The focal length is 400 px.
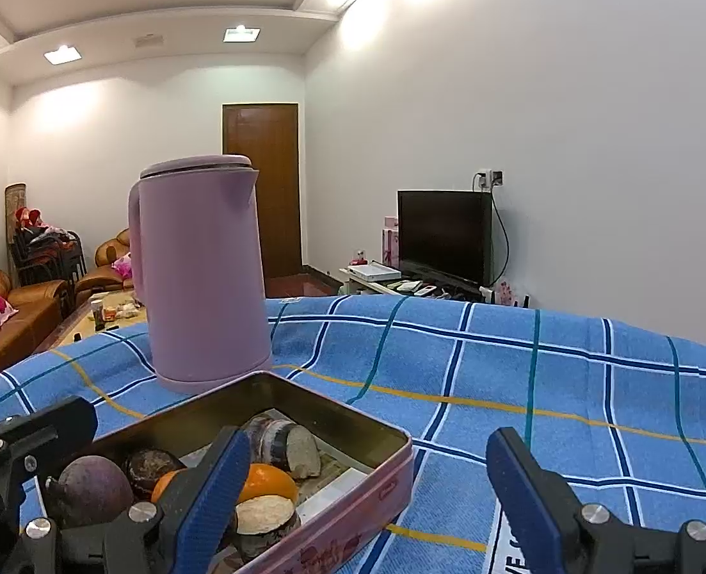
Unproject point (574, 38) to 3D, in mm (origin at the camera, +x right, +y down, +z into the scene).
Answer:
(892, -1068, 1199)

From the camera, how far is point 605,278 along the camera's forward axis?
4.207 feet

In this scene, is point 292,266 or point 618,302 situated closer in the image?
point 618,302

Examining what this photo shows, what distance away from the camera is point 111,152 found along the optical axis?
3510mm

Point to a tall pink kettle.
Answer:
(199, 269)

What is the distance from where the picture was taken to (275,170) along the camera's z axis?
14.220ft

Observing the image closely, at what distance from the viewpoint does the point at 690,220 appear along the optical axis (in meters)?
0.926

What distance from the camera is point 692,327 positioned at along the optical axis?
946mm

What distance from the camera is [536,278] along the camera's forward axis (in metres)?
1.618

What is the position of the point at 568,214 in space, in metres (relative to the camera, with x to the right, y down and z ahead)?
(0.875, -0.318, 1.425)

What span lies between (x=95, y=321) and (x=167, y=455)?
1.746 metres

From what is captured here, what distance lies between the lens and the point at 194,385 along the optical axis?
361 millimetres

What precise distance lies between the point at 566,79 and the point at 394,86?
1450mm

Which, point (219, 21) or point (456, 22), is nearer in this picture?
point (456, 22)

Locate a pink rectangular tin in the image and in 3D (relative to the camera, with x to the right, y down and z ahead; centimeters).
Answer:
(298,567), at (-2.6, 12.5, 14.3)

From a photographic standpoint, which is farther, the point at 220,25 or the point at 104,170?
the point at 104,170

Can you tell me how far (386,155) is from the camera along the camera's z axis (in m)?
2.713

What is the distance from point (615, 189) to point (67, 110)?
4843 mm

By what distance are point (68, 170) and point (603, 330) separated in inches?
184.24
